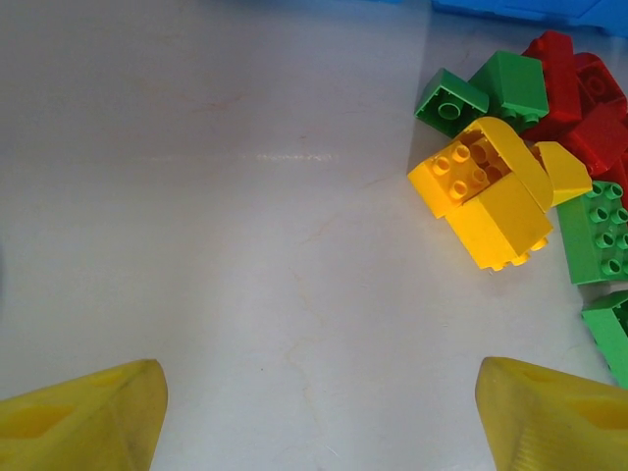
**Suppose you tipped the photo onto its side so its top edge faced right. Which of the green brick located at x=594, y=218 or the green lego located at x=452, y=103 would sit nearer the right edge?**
The green lego

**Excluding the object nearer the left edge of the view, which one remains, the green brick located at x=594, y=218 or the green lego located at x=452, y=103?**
The green brick

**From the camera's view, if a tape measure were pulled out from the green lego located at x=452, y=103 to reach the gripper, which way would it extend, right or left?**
Left

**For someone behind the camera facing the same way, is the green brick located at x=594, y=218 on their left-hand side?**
No

